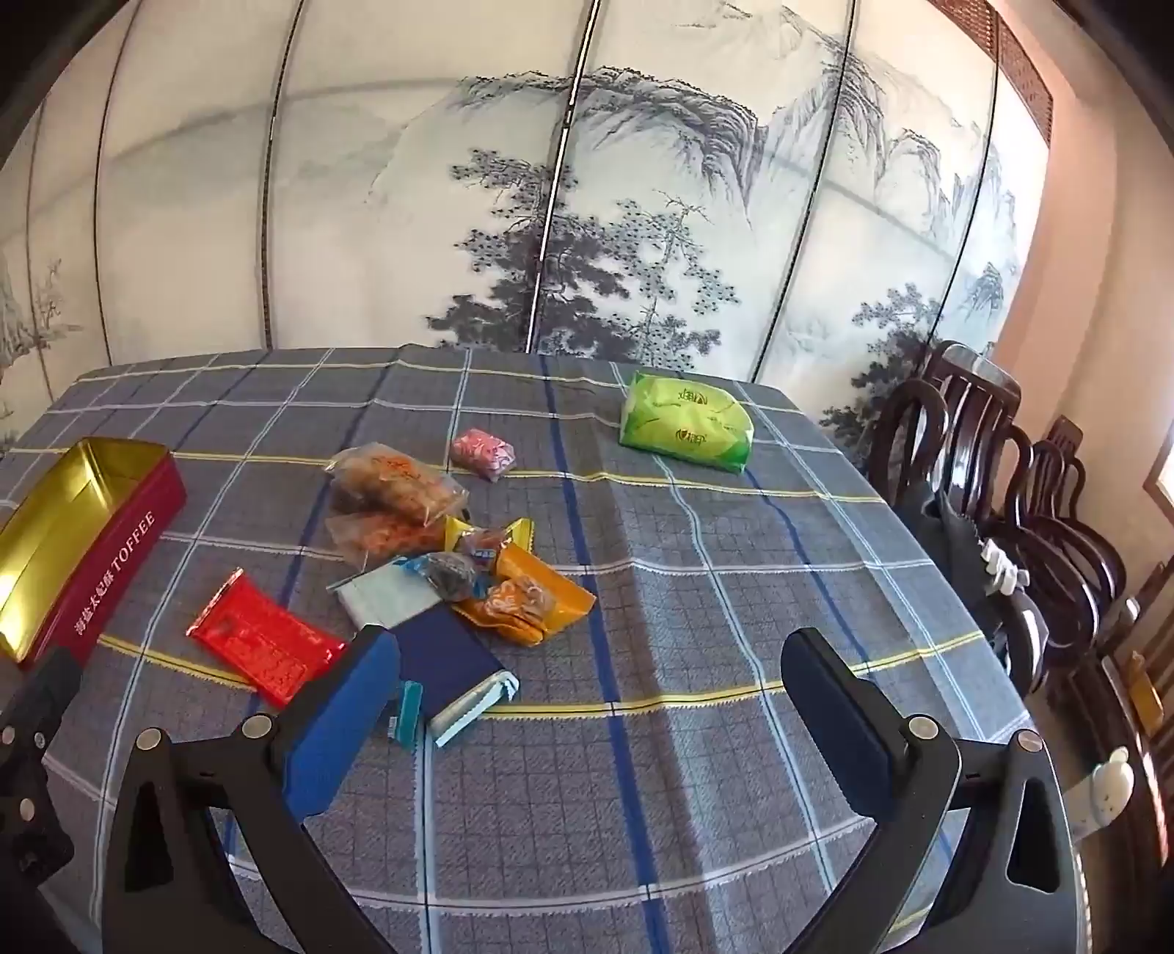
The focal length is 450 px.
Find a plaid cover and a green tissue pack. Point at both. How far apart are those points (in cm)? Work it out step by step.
Plaid cover: at (654, 800), depth ~ 19.7 cm
Green tissue pack: at (695, 422), depth ~ 44.7 cm
Offset in the image plane ~ 24.7 cm
Depth offset = 44.7 - 19.7 = 25.0 cm
Distance = sqrt(offset in the image plane**2 + depth offset**2) = sqrt(24.7**2 + 25.0**2) = 35.1 cm
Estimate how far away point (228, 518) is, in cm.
28.1
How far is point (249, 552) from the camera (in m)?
0.263
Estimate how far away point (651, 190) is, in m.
0.618
